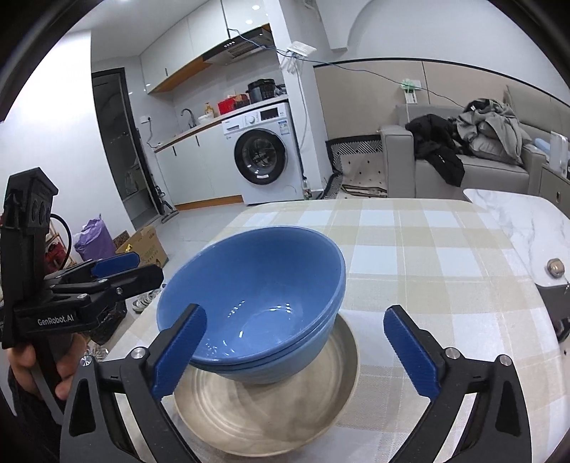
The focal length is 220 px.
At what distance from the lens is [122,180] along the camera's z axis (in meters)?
2.669

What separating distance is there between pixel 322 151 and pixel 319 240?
6.454ft

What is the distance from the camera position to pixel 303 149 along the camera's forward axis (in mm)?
1751

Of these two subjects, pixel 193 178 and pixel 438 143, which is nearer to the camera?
pixel 438 143

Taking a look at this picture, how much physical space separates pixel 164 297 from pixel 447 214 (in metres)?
0.574

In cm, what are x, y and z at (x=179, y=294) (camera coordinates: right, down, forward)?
(-11.9, 5.1, 19.9)

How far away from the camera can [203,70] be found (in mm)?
1987

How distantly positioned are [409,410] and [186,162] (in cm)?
281.6

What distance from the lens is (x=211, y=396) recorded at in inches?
7.47

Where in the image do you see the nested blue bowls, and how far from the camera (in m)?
(257, 303), 0.246 m

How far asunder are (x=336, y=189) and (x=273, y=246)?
6.309ft

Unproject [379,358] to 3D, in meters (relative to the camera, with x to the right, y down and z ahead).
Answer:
(0.100, 0.134, 0.221)

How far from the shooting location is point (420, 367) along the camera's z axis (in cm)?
6.7

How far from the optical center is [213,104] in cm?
226.3

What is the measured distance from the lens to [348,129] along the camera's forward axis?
79.48 inches

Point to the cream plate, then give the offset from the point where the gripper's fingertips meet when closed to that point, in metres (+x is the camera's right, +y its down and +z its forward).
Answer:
[249, 420], offset (-0.048, 0.140, 0.036)

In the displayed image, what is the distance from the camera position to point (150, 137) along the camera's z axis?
7.423 ft

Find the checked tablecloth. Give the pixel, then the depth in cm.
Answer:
[409, 256], 35.3 cm

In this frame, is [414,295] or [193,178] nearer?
[414,295]

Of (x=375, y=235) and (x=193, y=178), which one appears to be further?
(x=193, y=178)
